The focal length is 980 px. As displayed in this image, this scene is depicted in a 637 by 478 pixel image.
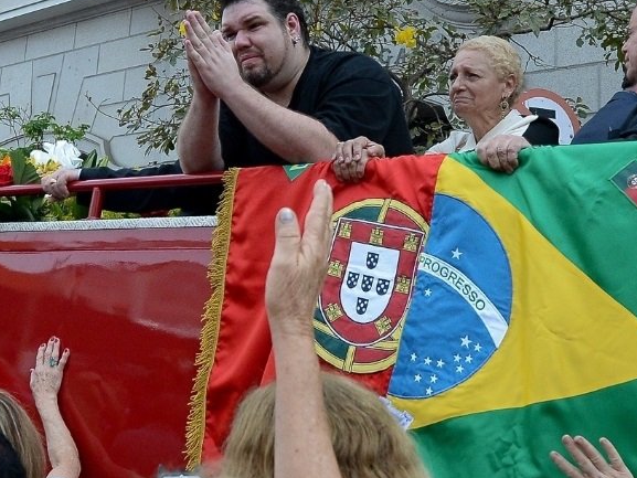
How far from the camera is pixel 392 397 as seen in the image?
282 cm

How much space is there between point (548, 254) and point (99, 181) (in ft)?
6.24

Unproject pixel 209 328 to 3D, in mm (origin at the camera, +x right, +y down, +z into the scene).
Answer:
(-369, 302, 3317)

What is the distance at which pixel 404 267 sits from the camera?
2.95 meters

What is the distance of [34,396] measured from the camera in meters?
3.81

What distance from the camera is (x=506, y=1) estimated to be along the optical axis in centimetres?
721

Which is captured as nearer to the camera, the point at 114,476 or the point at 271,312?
the point at 271,312

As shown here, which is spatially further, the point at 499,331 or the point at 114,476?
the point at 114,476

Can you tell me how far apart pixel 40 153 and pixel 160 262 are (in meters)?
1.09

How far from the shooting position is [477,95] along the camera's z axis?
387cm

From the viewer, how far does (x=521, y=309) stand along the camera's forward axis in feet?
9.00

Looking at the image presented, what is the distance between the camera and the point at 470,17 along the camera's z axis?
29.1 feet

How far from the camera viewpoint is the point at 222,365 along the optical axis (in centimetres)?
325

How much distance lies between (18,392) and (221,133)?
1.31m

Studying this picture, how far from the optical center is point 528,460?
2.65 metres

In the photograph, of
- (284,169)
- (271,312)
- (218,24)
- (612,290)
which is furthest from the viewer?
(218,24)

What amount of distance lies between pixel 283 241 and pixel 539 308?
1.20 meters

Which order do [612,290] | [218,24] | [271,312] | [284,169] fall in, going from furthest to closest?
[218,24], [284,169], [612,290], [271,312]

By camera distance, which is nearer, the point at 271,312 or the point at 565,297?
the point at 271,312

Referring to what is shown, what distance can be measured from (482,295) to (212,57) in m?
1.28

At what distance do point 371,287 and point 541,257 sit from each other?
521 millimetres

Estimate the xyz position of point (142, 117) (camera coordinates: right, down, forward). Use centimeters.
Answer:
(-166, -115, 931)

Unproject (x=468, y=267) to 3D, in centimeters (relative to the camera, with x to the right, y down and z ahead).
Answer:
(44, 8, 284)
